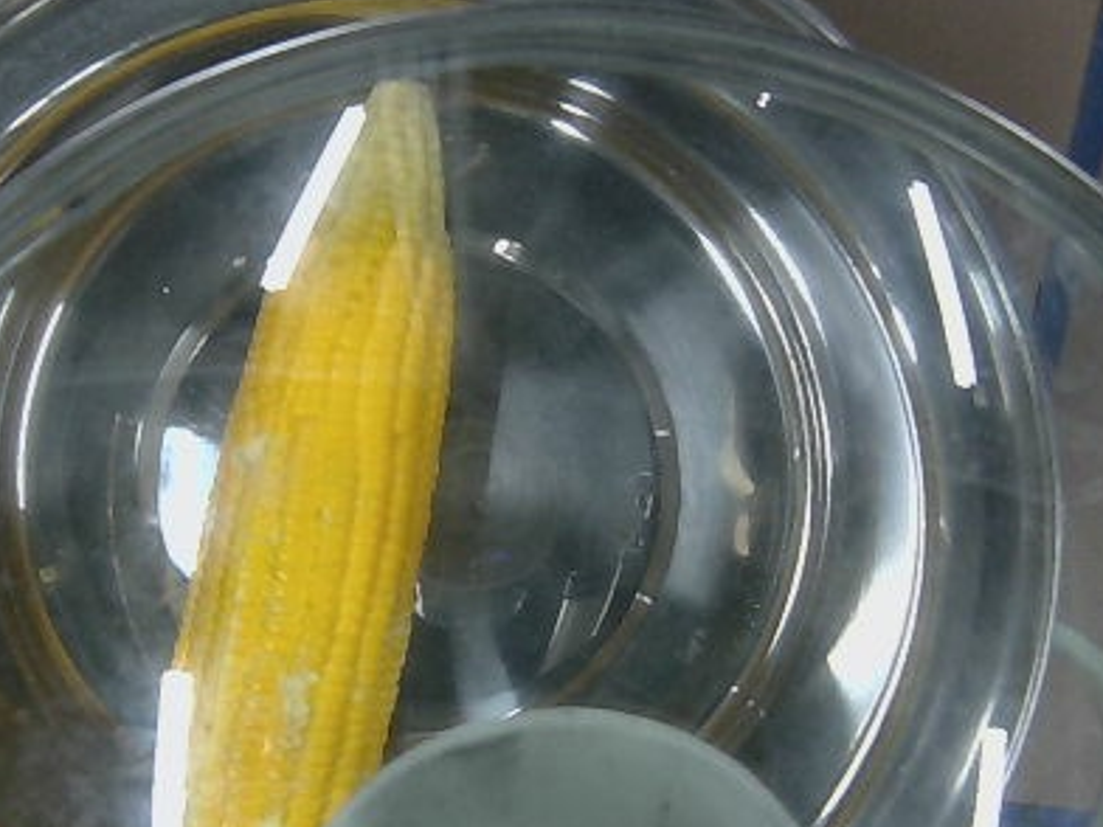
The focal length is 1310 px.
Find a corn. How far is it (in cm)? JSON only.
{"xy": [294, 634], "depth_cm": 27.3}
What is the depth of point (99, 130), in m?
0.173
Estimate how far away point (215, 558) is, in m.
0.273
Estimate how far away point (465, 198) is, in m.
0.271
